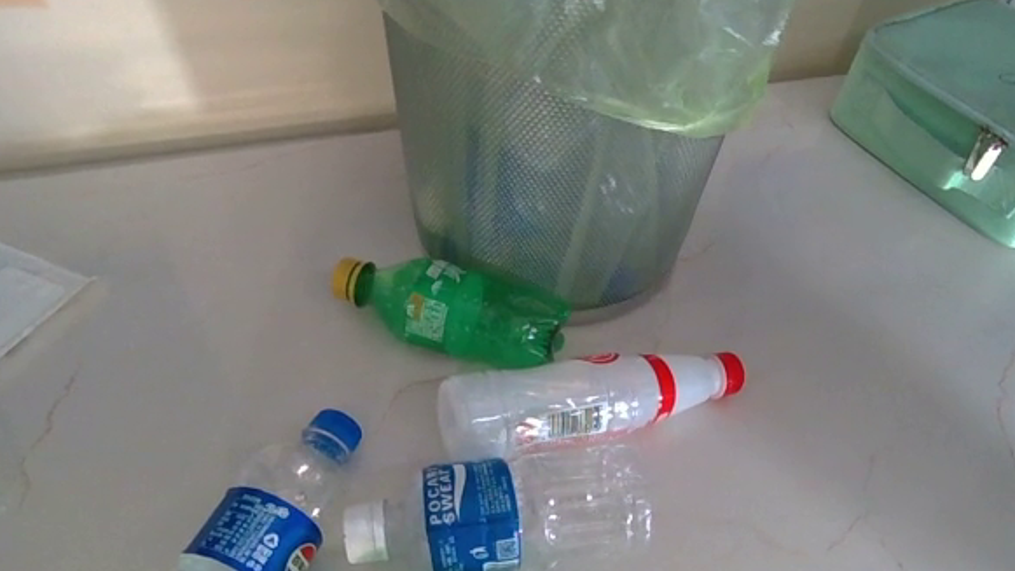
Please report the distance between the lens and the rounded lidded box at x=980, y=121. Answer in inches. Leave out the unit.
22.7
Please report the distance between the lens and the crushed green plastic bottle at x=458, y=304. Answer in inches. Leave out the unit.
17.3
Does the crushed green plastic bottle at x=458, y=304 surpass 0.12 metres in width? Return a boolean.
false
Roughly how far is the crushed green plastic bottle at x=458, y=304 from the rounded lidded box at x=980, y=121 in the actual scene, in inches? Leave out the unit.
18.8
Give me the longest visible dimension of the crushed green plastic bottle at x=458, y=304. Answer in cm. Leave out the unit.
16.2
